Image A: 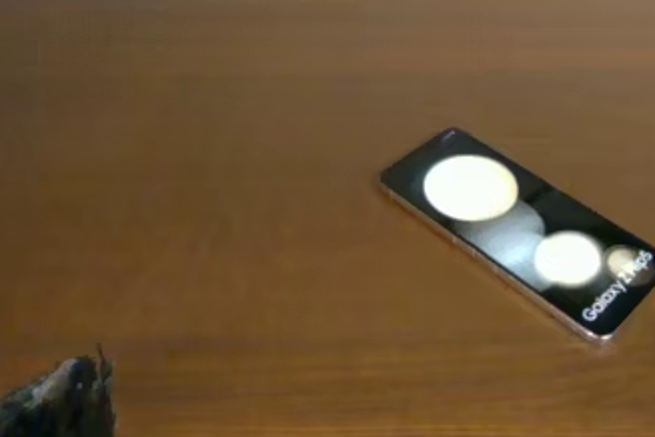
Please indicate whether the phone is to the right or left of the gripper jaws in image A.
Right.
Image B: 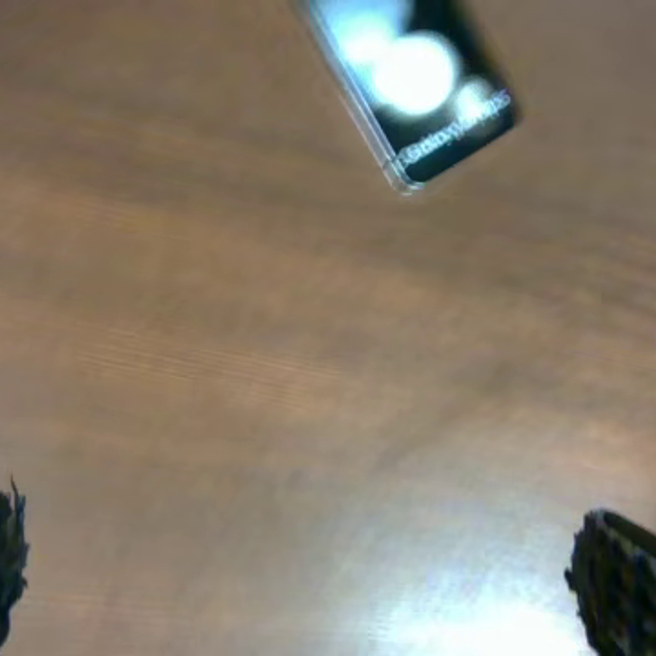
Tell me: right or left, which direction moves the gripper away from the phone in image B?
Left.
